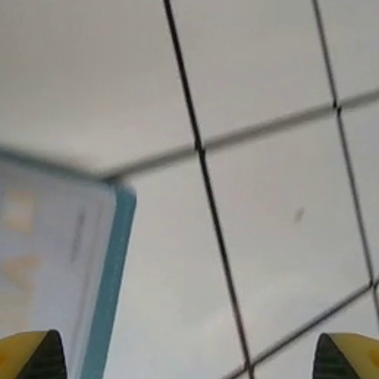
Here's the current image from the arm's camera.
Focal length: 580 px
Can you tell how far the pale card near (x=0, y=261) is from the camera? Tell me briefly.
I'd say 18.9 centimetres.
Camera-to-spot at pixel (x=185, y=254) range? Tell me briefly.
I'd say 24.5 centimetres.
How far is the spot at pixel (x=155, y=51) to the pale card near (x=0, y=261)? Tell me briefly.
Estimated: 10.5 centimetres.
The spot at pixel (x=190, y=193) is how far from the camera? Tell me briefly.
About 24.7 centimetres.
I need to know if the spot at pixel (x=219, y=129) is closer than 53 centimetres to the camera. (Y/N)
Y
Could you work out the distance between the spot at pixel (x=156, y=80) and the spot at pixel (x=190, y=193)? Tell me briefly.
approx 5.0 centimetres
